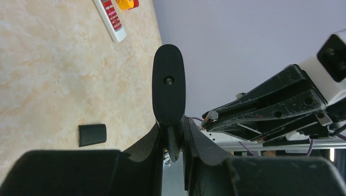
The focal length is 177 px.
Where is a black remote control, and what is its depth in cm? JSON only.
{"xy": [168, 83], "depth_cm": 8.3}
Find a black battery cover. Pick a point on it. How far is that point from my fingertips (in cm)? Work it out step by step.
Where the fingertips would meet: pixel (175, 121), depth ≈ 14.9 cm
Black battery cover: pixel (92, 135), depth ≈ 34.2 cm
Ahead = object depth - fingertip depth = 34.2 - 14.9 = 19.3 cm
Right of the fingertips ≈ -16.3 cm
Down from the fingertips ≈ 5.3 cm
Distance = sqrt(ahead^2 + right^2 + down^2) = sqrt(19.3^2 + (-16.3)^2 + 5.3^2) = 25.8 cm
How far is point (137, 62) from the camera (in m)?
0.57
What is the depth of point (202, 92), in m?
0.90
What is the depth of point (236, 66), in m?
0.81
